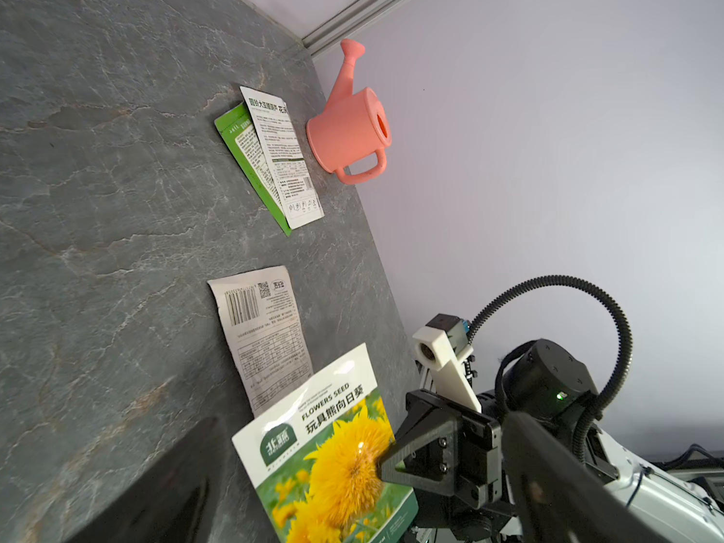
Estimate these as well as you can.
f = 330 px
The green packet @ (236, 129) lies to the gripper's left.
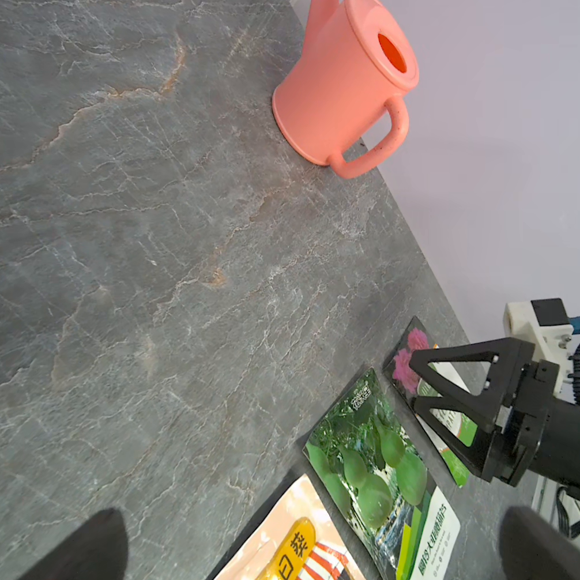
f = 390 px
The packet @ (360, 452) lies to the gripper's right.
